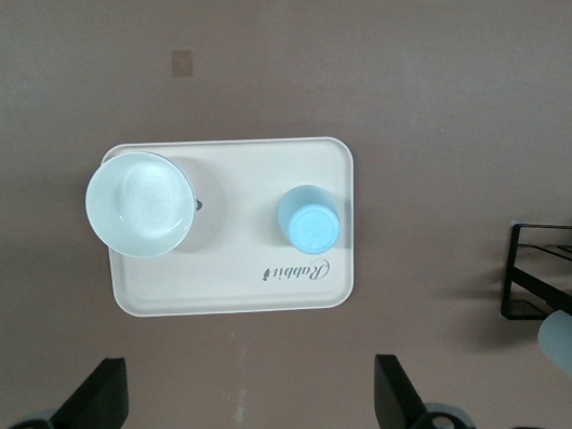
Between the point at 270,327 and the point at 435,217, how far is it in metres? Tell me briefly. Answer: Approximately 0.258 m.
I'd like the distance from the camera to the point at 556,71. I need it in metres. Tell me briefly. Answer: Roughly 0.513 m.
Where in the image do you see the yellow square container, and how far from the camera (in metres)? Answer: I can't spot any yellow square container.
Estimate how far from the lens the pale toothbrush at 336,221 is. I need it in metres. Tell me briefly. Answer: I can't tell, because I don't see any pale toothbrush.
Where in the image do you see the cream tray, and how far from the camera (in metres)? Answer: 233,297, 0.545 m
